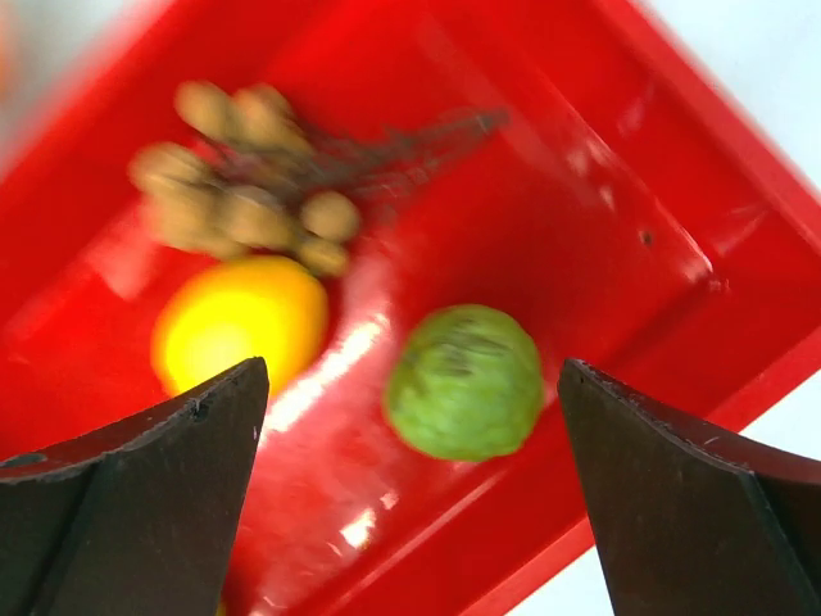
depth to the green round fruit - 20.3 cm
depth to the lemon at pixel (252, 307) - 23.0 cm
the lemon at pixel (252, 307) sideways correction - Left: 7.2 cm
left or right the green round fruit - Right
